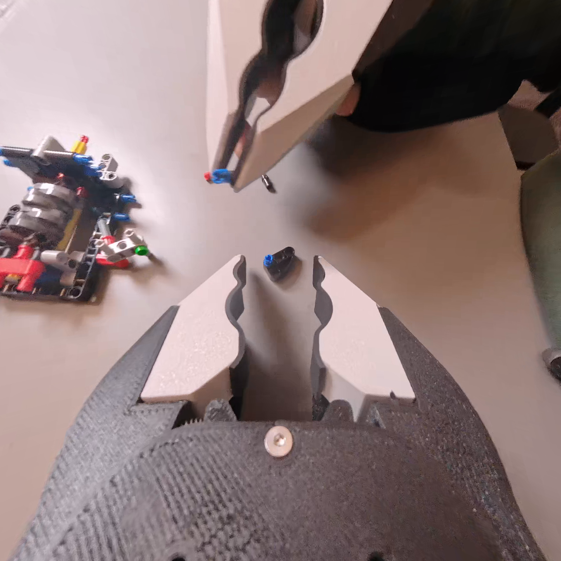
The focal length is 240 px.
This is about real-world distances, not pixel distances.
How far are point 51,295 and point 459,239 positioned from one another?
27.5cm

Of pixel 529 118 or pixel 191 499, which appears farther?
pixel 529 118

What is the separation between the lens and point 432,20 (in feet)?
0.586

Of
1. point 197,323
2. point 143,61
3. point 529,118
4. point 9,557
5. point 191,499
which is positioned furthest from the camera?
point 529,118

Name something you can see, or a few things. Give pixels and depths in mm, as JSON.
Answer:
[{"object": "half-built chassis", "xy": [60, 218], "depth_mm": 139}, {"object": "blue pin", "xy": [221, 176], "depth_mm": 95}, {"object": "small black connector", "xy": [280, 263], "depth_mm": 155}]

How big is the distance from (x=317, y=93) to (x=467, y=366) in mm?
172

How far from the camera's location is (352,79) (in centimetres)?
9.4

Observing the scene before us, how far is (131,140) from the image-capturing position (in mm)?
191

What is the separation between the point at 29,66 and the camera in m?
0.211

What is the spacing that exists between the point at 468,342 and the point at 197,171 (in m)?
0.228

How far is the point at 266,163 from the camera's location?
0.101 meters

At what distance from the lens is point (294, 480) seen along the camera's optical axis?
4.5cm

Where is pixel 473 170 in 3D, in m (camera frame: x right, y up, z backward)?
(0.164, 0.093, -0.199)

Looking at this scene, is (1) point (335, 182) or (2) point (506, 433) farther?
(1) point (335, 182)

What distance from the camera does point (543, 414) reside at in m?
0.140

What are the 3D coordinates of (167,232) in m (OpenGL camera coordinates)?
(-0.080, 0.034, -0.166)

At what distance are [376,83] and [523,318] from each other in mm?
216

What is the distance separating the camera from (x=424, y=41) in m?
0.193
